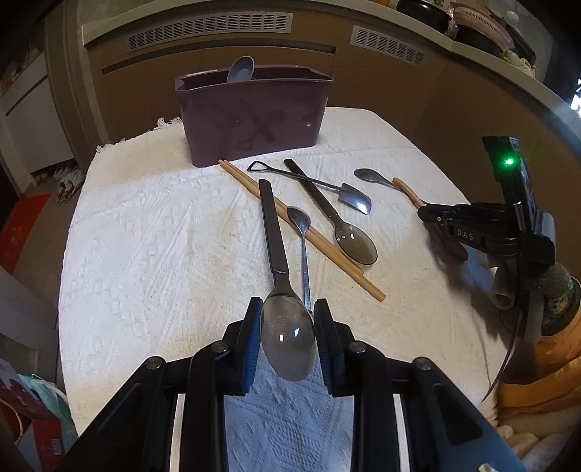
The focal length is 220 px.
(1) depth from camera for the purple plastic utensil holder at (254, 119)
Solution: 227 mm
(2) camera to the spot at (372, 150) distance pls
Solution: 318 mm
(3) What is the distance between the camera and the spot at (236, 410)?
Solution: 121 mm
